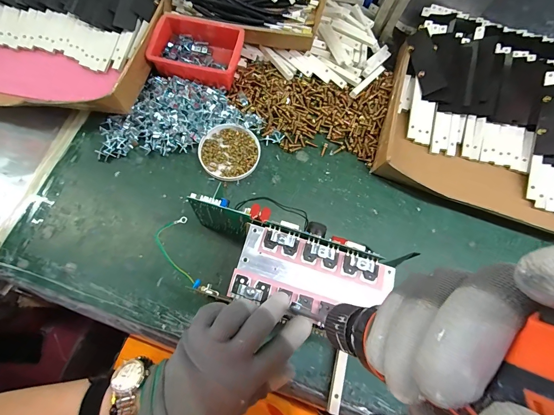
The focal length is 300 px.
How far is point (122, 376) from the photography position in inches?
10.99

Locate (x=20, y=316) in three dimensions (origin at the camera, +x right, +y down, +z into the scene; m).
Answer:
(-0.499, 0.211, 0.557)

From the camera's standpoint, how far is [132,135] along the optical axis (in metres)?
0.472

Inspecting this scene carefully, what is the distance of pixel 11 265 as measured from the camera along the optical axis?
404 mm

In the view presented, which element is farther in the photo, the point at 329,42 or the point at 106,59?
the point at 329,42

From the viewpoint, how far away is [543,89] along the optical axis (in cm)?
51.5

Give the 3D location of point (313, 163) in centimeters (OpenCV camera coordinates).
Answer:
(5.9, -7.4, 50.2)

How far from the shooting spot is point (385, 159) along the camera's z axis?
47.6cm

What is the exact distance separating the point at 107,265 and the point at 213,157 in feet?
0.741

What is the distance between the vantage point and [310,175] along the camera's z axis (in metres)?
0.495

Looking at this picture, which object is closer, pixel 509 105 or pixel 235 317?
pixel 235 317

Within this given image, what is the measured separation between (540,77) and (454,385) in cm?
62.6

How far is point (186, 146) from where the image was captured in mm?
481

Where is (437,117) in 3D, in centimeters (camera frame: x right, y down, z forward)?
(27.5, -15.7, 52.6)

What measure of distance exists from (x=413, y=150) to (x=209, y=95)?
36.4 cm

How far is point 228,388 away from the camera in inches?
10.06

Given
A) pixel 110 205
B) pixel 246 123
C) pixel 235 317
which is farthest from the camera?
pixel 246 123

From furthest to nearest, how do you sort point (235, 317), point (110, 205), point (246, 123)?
point (246, 123), point (110, 205), point (235, 317)

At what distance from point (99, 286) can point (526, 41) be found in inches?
32.51

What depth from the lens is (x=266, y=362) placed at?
0.268 metres

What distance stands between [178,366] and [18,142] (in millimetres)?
474

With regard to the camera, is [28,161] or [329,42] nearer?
[28,161]

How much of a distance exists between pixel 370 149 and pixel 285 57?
0.758 feet
